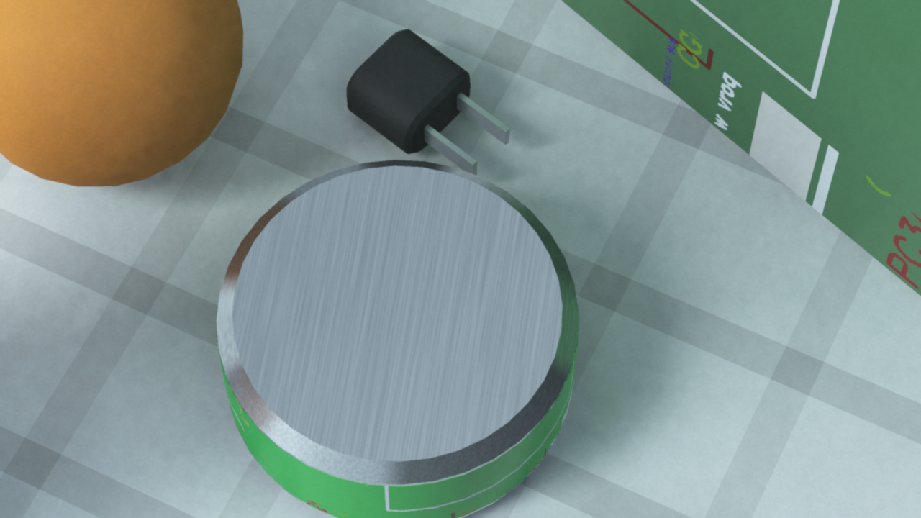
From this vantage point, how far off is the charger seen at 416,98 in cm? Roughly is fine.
63
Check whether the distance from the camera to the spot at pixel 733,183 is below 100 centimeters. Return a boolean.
True
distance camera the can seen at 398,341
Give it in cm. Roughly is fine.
58
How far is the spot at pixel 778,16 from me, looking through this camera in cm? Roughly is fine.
58
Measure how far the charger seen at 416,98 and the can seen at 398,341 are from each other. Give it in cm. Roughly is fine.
8
